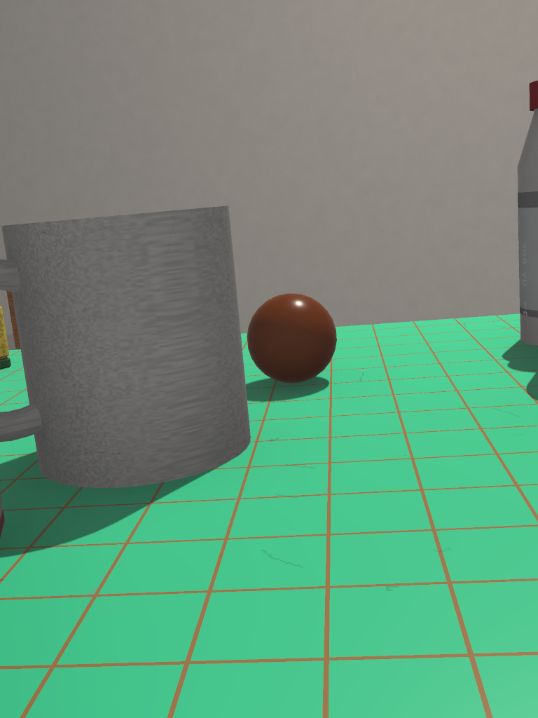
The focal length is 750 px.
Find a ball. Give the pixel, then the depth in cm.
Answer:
(291, 338), 33.8 cm

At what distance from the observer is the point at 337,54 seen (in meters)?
3.324

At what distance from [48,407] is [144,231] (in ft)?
0.220

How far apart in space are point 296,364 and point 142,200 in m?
3.534

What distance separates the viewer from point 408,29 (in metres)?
3.222

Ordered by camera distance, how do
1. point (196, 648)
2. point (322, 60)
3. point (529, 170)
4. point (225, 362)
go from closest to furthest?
point (196, 648) < point (225, 362) < point (529, 170) < point (322, 60)

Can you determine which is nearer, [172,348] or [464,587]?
[464,587]

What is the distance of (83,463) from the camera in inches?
9.62

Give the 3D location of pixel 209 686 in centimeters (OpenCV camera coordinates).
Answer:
(-1.1, 6.0, 13.8)

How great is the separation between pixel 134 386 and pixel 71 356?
0.022 meters

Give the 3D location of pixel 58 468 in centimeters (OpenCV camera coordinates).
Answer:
(-7.0, 3.7, 25.1)

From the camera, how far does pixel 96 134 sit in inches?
146.36

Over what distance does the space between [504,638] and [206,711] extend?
0.192 feet

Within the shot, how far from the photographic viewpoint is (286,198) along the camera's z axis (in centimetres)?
352.8

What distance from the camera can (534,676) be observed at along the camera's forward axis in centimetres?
13.3

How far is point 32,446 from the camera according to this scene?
0.296m

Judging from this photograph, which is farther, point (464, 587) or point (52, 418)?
point (52, 418)

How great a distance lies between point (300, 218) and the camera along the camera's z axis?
11.584 ft
